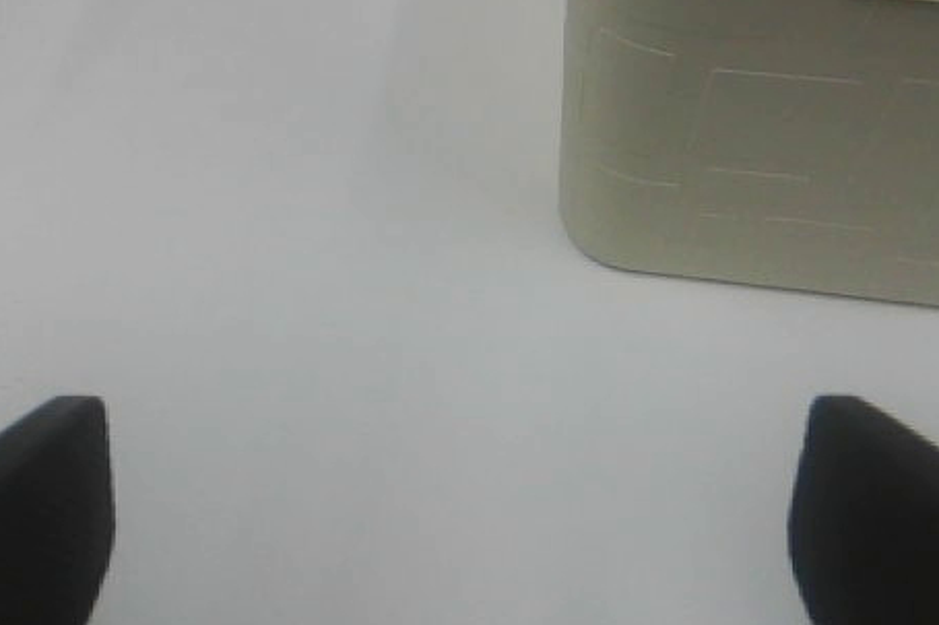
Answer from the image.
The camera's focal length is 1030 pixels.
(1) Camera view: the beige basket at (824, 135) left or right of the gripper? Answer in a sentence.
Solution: To grasp the beige basket at (824, 135), the jaws have to slide right.
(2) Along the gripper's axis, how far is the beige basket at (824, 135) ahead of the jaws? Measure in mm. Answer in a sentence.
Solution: The axial distance from the jaws to the beige basket at (824, 135) is 228 mm.
